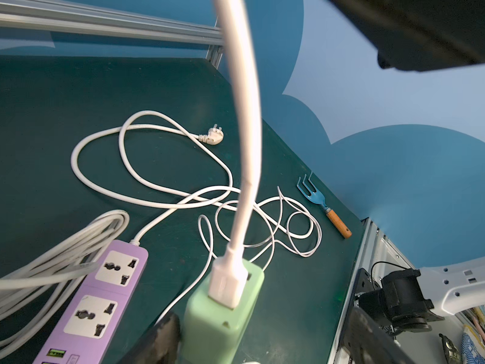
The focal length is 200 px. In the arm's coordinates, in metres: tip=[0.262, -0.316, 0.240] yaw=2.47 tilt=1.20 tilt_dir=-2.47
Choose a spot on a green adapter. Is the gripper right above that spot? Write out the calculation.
Green adapter: at (215, 318)
Going straight down, the gripper lands at: (171, 349)
Error right in the picture: about -0.025 m (measured in the arm's xy plane; from this camera angle, the point appears right of the landing spot)
Error up in the picture: about -0.006 m (measured in the arm's xy plane; from this camera angle, the point appears above the landing spot)
Picture right, in the arm's axes = (cos(yaw), sin(yaw)) = (cos(2.47), sin(2.47)) = (-0.783, 0.622)
Picture up, in the arm's axes = (-sin(yaw), cos(yaw)) = (-0.622, -0.783)
Move = error right * picture right + error up * picture up = -0.025 * (-0.783, 0.622) + (-0.006) * (-0.622, -0.783) = (0.023, -0.011) m
Goal = tip + move = (0.262, -0.316) + (0.023, -0.011) = (0.285, -0.327) m
Distance to move = sqrt(0.023^2 + (-0.011)^2) = 0.025 m
Lined up (within 0.02 m)? 0.025 >= 0.02, so no
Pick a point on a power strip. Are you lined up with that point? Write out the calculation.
Power strip: at (102, 302)
Going straight down, the gripper lands at: (171, 349)
Error right in the picture: about -0.086 m
Error up in the picture: about 0.034 m
Picture right, in the arm's axes = (cos(yaw), sin(yaw)) = (cos(2.47), sin(2.47)) = (-0.783, 0.622)
Picture up, in the arm's axes = (-sin(yaw), cos(yaw)) = (-0.622, -0.783)
Move = error right * picture right + error up * picture up = -0.086 * (-0.783, 0.622) + 0.034 * (-0.622, -0.783) = (0.046, -0.080) m
Goal = tip + move = (0.262, -0.316) + (0.046, -0.080) = (0.308, -0.396) m
Distance to move = sqrt(0.046^2 + (-0.080)^2) = 0.092 m
Lined up (within 0.02 m)? 0.092 >= 0.02, so no
